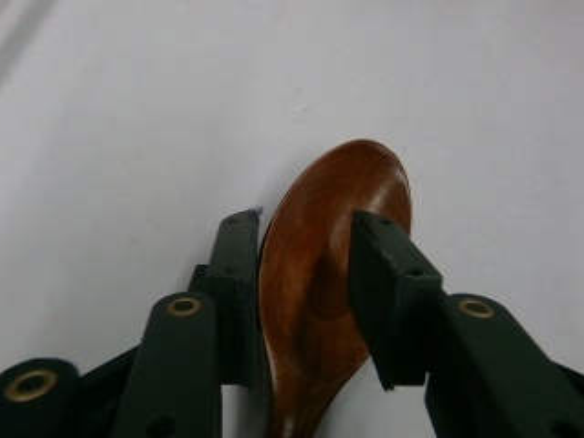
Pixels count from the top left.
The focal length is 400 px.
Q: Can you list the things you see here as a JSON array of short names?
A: ["wooden spoon", "black gripper fingers", "white surface"]
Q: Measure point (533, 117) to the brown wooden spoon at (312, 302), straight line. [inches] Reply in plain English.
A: Roughly 5 inches.
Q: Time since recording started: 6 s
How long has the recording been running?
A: 6 seconds
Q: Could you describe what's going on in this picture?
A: A glossy brown wooden spoon is positioned between two black gripper fingers, with its rounded bowl pointing away from the camera. Behind it is a plain, pale surface with nothing else on it.
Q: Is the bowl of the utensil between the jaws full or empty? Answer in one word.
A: Empty
